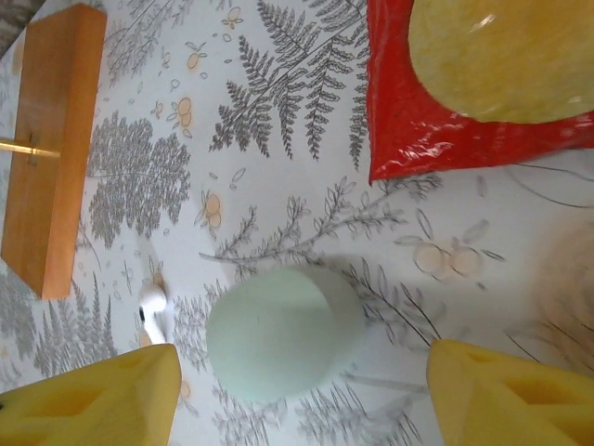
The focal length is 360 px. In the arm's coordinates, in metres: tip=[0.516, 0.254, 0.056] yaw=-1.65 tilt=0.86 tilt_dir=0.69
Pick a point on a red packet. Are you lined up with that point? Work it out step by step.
Red packet: pixel (445, 130)
Where the gripper would land if lowered vertically: (333, 351)
Gap right in the image ≈ 0.034 m
Gap up in the image ≈ 0.058 m
Image right, in the arm's axes = (cos(yaw), sin(yaw)) = (cos(-1.65), sin(-1.65)) = (-0.079, -0.997)
Image up, in the arm's axes = (-sin(yaw), cos(yaw)) = (0.997, -0.079)
Move = gap right × image right + gap up × image up = 0.034 × (-0.079, -0.997) + 0.058 × (0.997, -0.079) = (0.055, -0.038) m
Goal = tip + move = (0.516, 0.254) + (0.055, -0.038) = (0.571, 0.216) m
Length of the move = √(0.055² + (-0.038)²) = 0.067 m
Lined up (within 0.02 m)? 0.067 ≥ 0.02, so no
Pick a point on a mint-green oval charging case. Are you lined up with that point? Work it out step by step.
Mint-green oval charging case: pixel (283, 333)
Where the gripper would land if lowered vertically: (333, 351)
Gap right in the image ≈ -0.017 m
Gap up in the image ≈ 0.004 m
Image right, in the arm's axes = (cos(yaw), sin(yaw)) = (cos(-1.65), sin(-1.65)) = (-0.079, -0.997)
Image up, in the arm's axes = (-sin(yaw), cos(yaw)) = (0.997, -0.079)
Move = gap right × image right + gap up × image up = -0.017 × (-0.079, -0.997) + 0.004 × (0.997, -0.079) = (0.005, 0.017) m
Goal = tip + move = (0.516, 0.254) + (0.005, 0.017) = (0.521, 0.271) m
Length of the move = √(0.005² + 0.017²) = 0.018 m
Lined up (within 0.02 m)? 0.018 < 0.02, so yes
